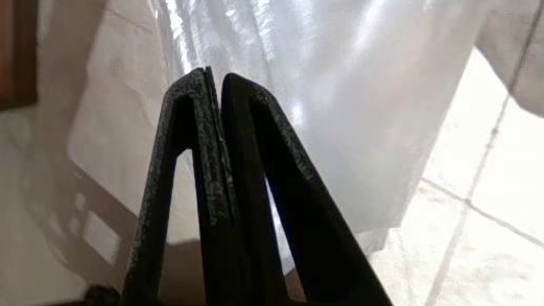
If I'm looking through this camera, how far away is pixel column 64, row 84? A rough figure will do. 862 millimetres
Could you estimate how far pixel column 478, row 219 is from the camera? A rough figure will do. 510 millimetres
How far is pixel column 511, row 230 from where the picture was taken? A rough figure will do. 495 millimetres
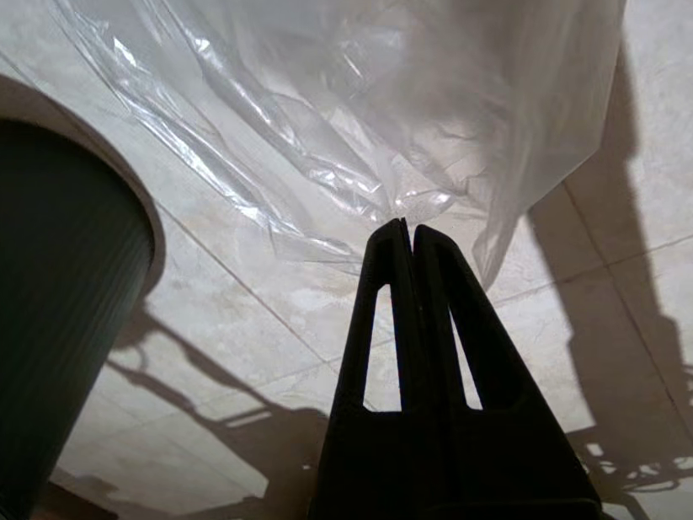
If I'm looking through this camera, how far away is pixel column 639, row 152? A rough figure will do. 387 millimetres
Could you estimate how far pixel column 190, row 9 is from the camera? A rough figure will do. 347 millimetres
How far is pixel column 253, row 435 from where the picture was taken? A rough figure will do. 733 millimetres
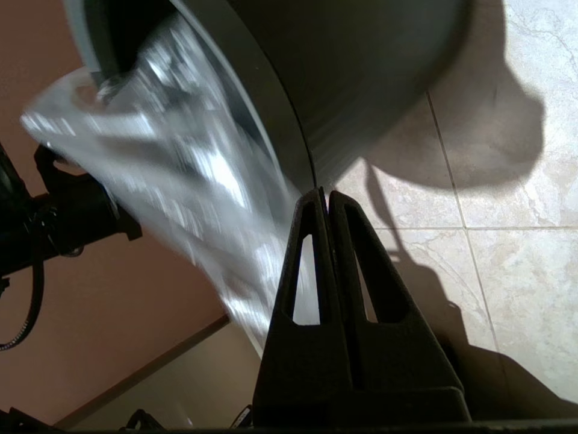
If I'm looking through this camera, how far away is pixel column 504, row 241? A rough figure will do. 449 millimetres
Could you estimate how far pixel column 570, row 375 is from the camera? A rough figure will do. 455 millimetres
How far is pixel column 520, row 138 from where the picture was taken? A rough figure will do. 390 millimetres
